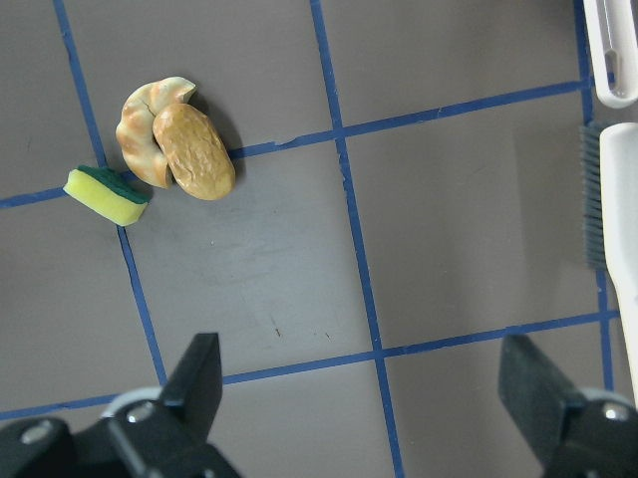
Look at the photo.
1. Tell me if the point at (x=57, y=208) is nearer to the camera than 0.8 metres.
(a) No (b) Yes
b
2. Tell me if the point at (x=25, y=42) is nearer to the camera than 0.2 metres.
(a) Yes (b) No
b
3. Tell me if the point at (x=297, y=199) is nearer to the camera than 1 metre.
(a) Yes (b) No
a
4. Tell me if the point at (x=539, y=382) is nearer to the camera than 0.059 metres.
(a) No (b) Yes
a
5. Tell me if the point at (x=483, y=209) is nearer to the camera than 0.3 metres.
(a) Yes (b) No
b
